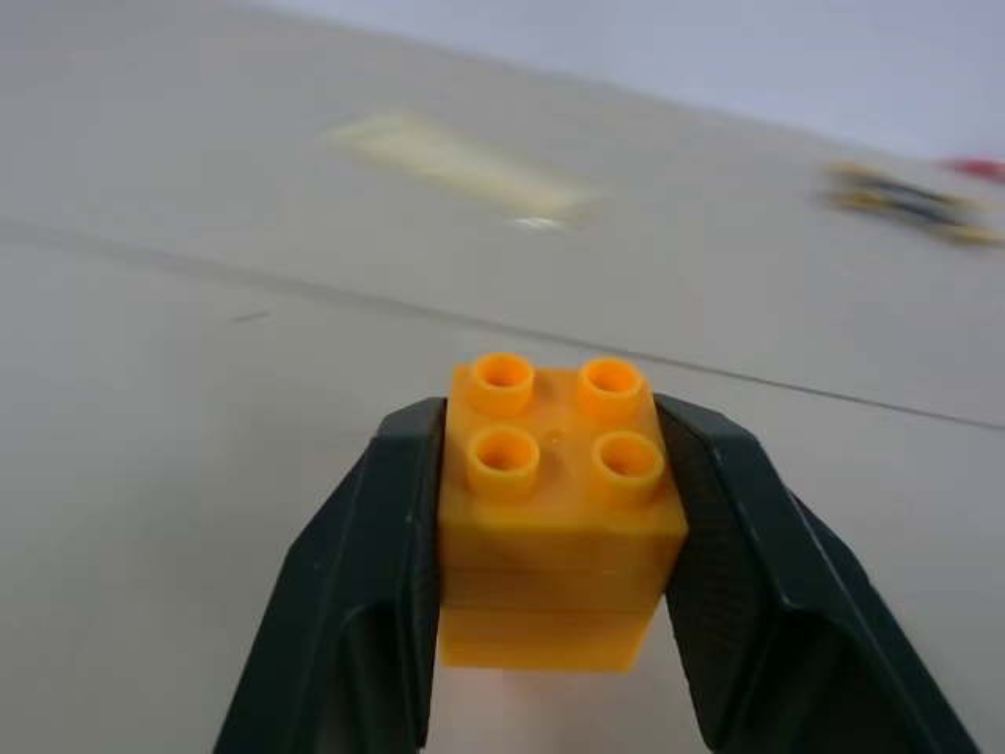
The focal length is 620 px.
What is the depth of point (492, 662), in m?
0.094
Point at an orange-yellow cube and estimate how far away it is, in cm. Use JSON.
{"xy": [550, 503], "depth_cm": 7.6}
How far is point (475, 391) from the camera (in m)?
0.087
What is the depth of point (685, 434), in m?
0.079
